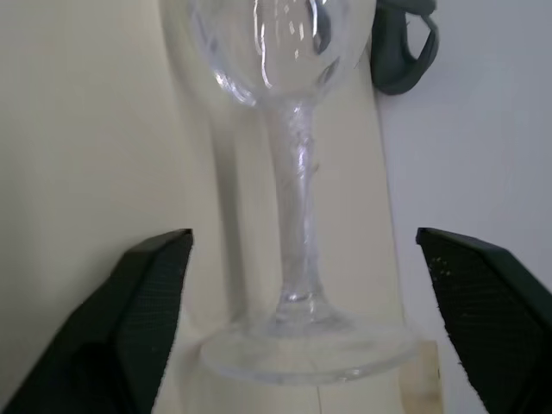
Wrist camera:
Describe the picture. A clear stemmed glass lies on a pale surface between two black gripper fingers, with a dark grey object near the top right.
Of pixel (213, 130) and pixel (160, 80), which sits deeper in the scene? pixel (213, 130)
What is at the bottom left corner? A black gripper finger
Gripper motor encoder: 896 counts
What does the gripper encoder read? 896 counts
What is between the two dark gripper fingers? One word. Glass
